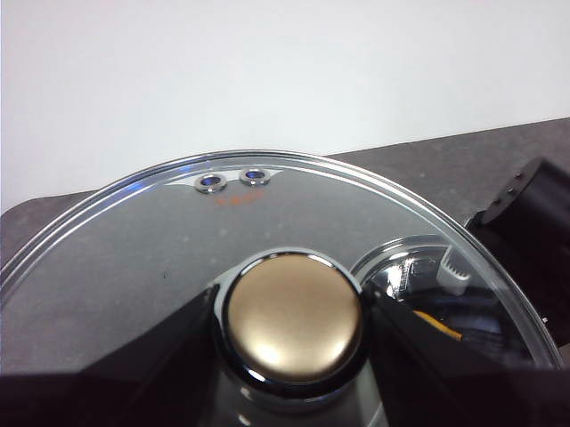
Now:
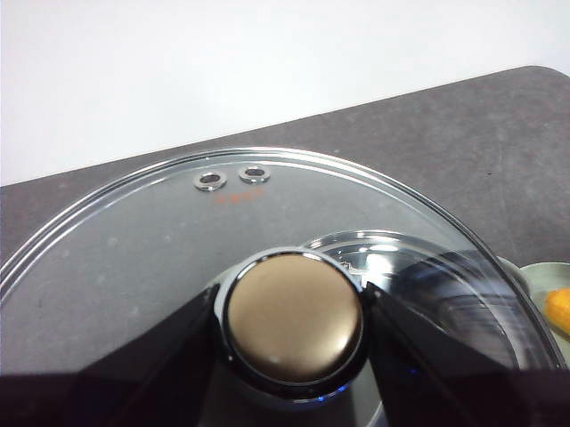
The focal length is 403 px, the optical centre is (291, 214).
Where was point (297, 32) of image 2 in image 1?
[394, 68]
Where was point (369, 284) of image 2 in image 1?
moved
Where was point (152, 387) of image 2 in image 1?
on the gripper
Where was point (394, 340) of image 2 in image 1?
on the gripper
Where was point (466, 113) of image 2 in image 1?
[554, 150]
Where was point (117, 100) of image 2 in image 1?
[236, 119]
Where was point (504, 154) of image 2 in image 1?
out of view
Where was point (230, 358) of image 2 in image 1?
moved
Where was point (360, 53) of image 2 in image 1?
[451, 89]
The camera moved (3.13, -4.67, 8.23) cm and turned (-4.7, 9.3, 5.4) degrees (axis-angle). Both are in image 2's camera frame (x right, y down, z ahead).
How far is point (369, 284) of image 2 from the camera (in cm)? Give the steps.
Same point in image 1: it moved, so can't triangulate
Depth by eye ≈ 12.9 cm
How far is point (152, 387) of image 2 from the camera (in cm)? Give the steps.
Same point in image 1: it moves with the camera, so can't triangulate
Depth by eye ≈ 7.7 cm
